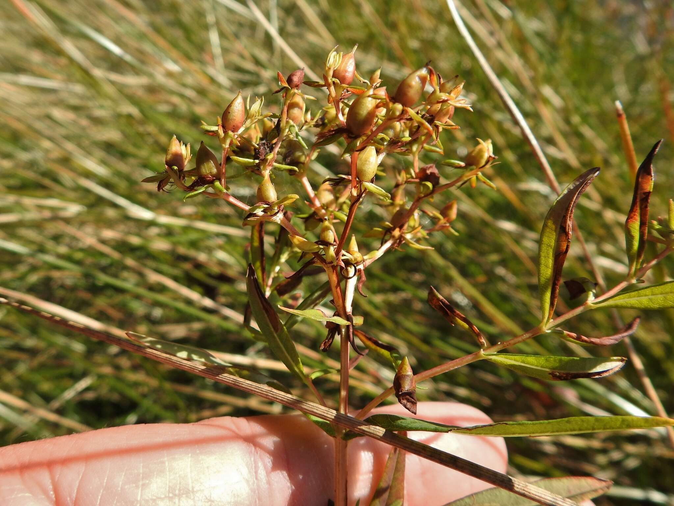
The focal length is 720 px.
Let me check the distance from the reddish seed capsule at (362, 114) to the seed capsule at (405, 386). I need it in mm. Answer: 41 millimetres
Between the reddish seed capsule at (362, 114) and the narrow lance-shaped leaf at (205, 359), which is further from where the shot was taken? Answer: the narrow lance-shaped leaf
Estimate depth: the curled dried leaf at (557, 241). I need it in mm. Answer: 114 millimetres
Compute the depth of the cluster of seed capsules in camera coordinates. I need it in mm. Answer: 106 millimetres
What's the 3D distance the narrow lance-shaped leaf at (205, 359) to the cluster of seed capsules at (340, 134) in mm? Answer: 51 millimetres
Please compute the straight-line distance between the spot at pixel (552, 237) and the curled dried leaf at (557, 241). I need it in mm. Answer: 1 millimetre
